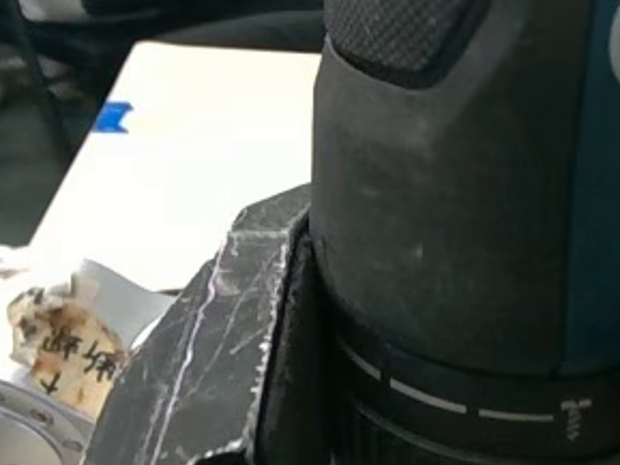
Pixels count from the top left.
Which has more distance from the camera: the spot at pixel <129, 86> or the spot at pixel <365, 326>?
Probably the spot at pixel <129, 86>.

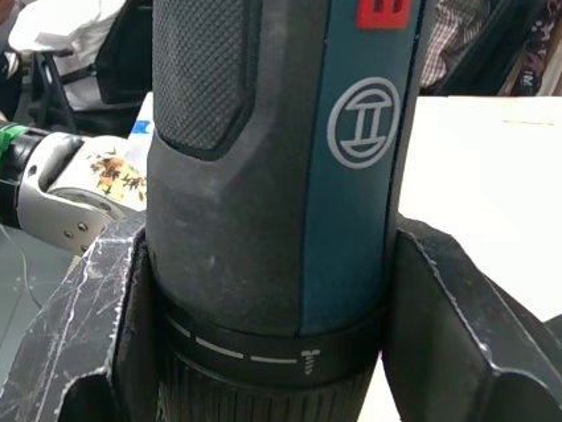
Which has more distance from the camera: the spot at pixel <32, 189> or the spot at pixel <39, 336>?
Probably the spot at pixel <32, 189>.

